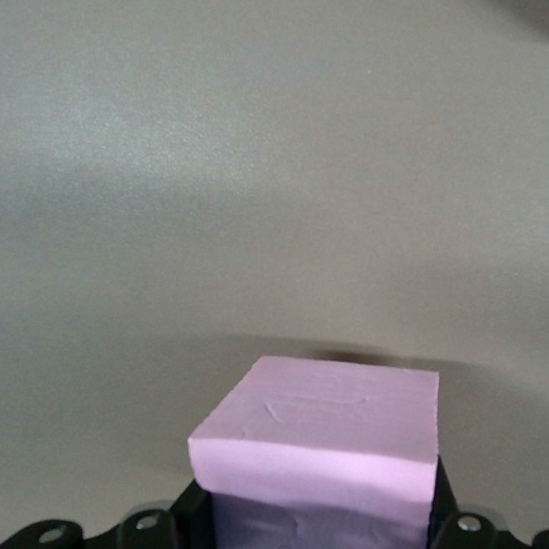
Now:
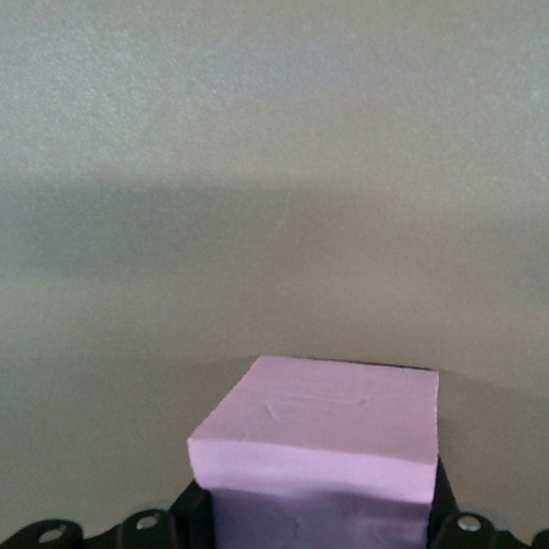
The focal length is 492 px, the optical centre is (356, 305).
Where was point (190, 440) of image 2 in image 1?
moved
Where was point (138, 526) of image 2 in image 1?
on the gripper
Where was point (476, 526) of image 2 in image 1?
on the gripper
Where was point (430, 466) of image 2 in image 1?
moved
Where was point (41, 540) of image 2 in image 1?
on the gripper
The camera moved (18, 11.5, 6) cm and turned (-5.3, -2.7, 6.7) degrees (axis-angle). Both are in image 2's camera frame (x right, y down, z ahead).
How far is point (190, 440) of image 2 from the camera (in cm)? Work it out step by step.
In image 1: it moved, so can't triangulate
Depth ≈ 12.0 cm
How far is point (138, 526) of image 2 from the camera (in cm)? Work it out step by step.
In image 1: it moves with the camera, so can't triangulate
Depth ≈ 11.1 cm
